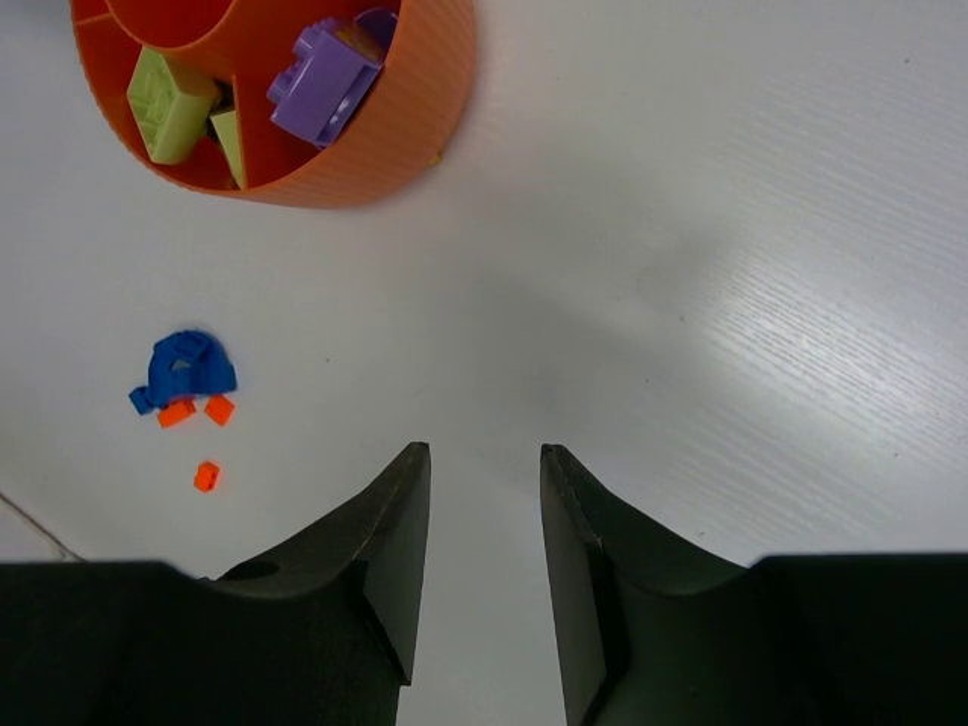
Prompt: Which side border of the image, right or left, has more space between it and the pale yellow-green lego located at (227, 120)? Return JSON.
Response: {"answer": "right"}

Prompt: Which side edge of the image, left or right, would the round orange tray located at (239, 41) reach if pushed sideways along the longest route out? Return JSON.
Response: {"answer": "right"}

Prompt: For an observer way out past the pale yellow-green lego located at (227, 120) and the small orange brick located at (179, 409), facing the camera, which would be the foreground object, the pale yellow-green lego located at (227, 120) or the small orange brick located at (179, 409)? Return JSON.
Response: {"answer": "the small orange brick"}

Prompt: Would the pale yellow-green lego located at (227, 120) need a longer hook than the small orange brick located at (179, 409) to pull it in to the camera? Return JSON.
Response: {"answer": "no"}

